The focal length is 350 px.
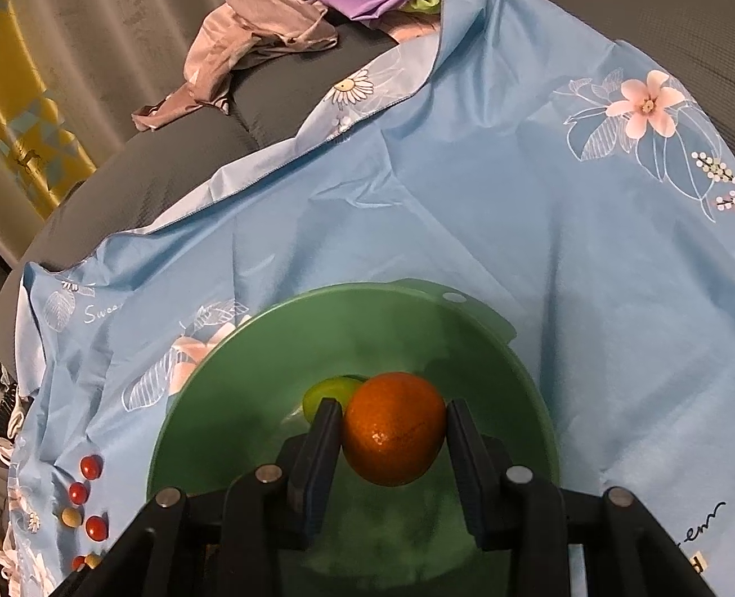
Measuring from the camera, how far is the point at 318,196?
349 mm

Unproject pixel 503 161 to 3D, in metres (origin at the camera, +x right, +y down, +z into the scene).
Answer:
(0.152, -0.160, 0.353)

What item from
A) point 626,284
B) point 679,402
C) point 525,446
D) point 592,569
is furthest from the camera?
point 626,284

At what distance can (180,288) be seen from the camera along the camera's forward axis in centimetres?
40.2

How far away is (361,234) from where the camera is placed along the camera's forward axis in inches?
13.03

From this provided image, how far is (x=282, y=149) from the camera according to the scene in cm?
42.8

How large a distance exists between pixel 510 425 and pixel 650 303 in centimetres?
16.5

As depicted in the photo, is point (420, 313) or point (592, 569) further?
point (420, 313)

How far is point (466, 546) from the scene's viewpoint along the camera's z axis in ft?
0.451

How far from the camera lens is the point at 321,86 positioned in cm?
43.4

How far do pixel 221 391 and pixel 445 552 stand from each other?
0.519ft

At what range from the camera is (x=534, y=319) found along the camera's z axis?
0.213m

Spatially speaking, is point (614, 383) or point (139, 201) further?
point (139, 201)

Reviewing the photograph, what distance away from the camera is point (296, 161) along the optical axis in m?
0.456

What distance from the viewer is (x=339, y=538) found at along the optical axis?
16.4 centimetres

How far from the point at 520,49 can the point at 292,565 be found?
61.8cm

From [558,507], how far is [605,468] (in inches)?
5.07

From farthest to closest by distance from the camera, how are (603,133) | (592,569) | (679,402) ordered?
(603,133), (679,402), (592,569)

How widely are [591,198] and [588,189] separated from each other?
0.018 metres

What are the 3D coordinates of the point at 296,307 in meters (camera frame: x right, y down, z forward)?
(-0.039, 0.005, 0.190)

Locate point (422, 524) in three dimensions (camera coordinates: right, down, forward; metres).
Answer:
(0.027, 0.120, 0.154)

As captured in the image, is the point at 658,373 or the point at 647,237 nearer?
the point at 658,373

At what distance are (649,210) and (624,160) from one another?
0.292ft
